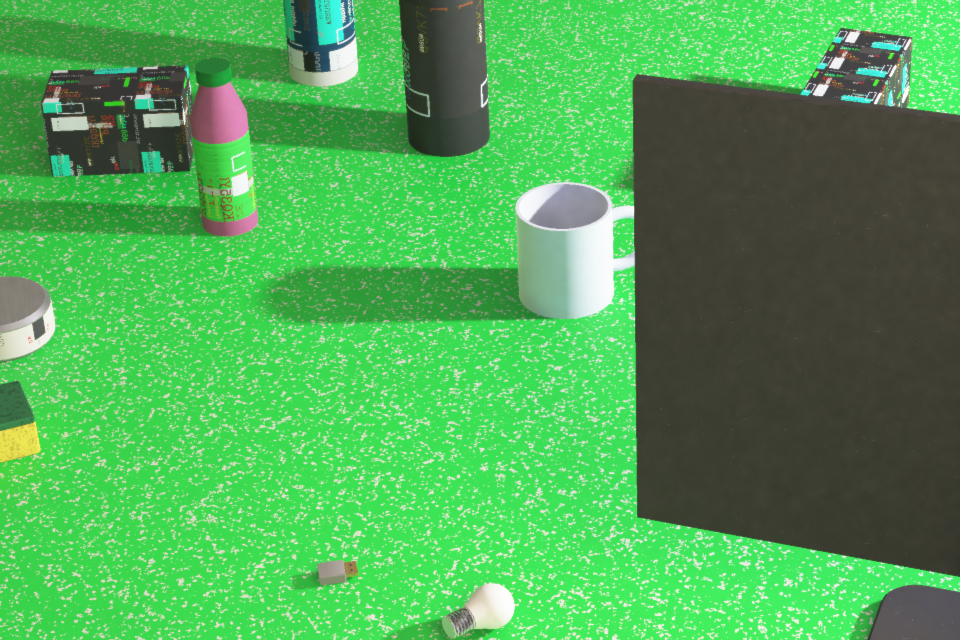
distance the bulb at pixel <481, 611> and the mug at pixel <567, 249>
Use meters. Leave out the unit. Answer: 0.41
Which is farther away in this picture, the bulb at pixel <481, 611> or the mug at pixel <567, 249>? Answer: mug
Need depth of the plug at pixel <336, 571> from the camera. Use meters. Leave out the unit. Answer: 1.74
How much distance separates the camera from the box at pixel <118, 121> in meters? Leave out the unit. Answer: 2.22
distance camera the point at <939, 503>
Use meters. Leave out the unit. Answer: 1.54
distance from the plug at pixel <336, 571> to the box at pixel <118, 121> in meters? Leave out the unit. Answer: 0.64
How far does the camera sit from the point at <304, 569> in meters? Leave out the unit. Answer: 1.75
